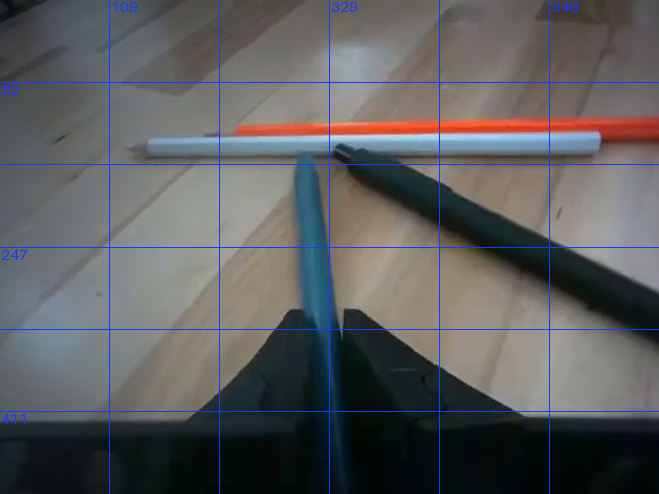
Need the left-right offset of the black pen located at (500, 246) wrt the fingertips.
Lining my fingers up with the black pen located at (500, 246) takes a sideways move of 4.9 centimeters right.
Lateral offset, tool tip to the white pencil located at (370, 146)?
I need to move sideways to line up with the white pencil located at (370, 146), and the move is 2.2 centimeters right.
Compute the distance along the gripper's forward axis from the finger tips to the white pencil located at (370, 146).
Along the tool axis, the white pencil located at (370, 146) sits beyond the tool tip by 6.9 centimeters.
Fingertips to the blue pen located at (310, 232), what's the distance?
Measured at the fingertips, my distance to the blue pen located at (310, 232) is 3.4 centimeters.
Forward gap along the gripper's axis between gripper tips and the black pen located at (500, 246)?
The fingertips would draw level with the black pen located at (500, 246) after a forward move of 1.8 centimeters.
